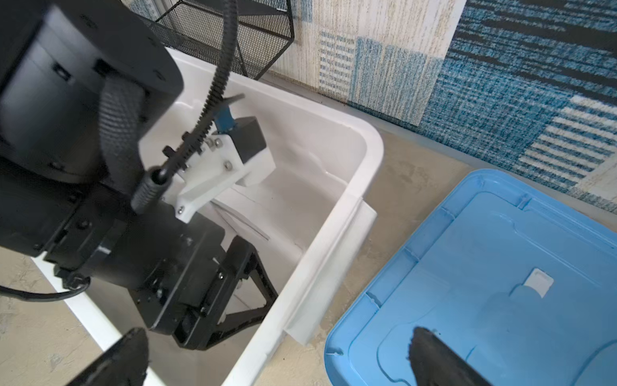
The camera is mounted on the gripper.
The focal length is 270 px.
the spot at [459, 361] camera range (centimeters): 8.2
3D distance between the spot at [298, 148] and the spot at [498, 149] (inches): 12.4
